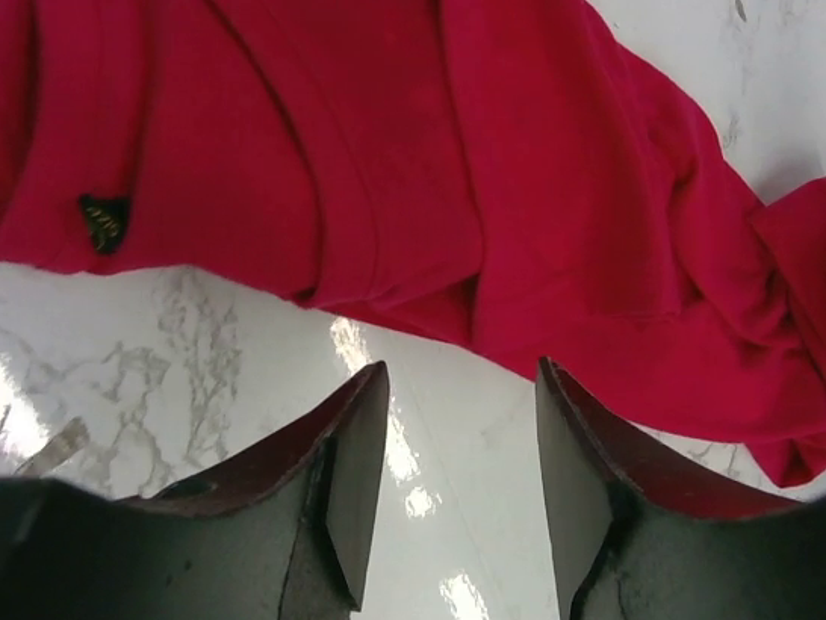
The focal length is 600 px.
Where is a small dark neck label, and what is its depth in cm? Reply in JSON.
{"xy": [105, 215], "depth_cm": 15.5}
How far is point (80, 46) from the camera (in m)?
0.152
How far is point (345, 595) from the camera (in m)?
0.096
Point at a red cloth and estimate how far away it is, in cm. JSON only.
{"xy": [394, 132], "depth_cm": 18.9}
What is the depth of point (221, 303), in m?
0.196
